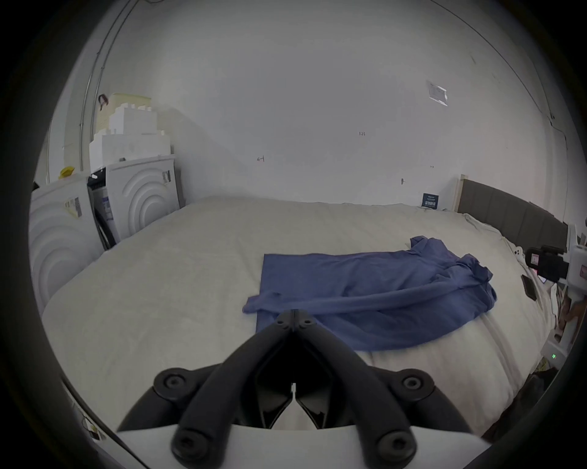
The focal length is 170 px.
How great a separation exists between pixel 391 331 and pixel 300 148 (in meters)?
1.039

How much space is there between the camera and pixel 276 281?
355 millimetres

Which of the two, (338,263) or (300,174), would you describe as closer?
(338,263)

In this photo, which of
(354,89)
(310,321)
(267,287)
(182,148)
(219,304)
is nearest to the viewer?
(310,321)

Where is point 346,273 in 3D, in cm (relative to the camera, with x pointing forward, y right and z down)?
(37.1, 11.8, 8.7)

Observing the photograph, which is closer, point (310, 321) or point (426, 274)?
point (310, 321)

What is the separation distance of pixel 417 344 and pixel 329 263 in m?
0.269

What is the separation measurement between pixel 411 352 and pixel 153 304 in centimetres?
48.0

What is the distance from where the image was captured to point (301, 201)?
3.692 ft

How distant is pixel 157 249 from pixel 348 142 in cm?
112.7

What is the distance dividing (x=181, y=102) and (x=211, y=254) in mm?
1238

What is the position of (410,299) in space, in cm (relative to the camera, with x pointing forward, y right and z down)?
(25.0, 20.7, 11.4)

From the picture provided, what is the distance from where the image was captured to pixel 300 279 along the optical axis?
0.362 m

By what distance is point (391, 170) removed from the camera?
3.338ft

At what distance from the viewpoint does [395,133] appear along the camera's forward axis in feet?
2.978

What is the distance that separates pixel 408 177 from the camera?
102.4cm

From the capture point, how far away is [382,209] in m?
0.916

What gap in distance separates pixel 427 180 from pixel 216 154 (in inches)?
60.55

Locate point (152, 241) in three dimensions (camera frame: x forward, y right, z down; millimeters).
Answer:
(482, -499, 23)

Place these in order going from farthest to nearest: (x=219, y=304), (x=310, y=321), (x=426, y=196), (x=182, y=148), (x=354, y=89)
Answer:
(x=426, y=196)
(x=182, y=148)
(x=354, y=89)
(x=219, y=304)
(x=310, y=321)

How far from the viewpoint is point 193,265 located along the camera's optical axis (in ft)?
1.267

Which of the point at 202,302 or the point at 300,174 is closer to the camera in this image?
the point at 202,302

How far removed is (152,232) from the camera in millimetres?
553
